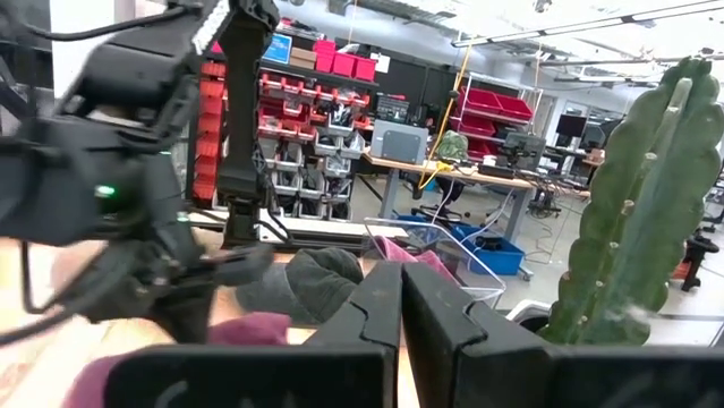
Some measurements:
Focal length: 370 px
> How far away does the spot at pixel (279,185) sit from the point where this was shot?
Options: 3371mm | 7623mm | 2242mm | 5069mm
2242mm
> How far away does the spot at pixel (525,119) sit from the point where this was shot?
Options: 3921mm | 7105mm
3921mm
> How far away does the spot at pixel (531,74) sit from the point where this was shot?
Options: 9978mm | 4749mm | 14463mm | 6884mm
4749mm
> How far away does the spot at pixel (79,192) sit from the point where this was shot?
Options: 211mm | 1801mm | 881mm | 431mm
211mm
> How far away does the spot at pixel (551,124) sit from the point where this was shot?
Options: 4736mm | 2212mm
4736mm
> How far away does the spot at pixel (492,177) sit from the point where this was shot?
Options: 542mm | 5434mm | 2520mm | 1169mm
2520mm
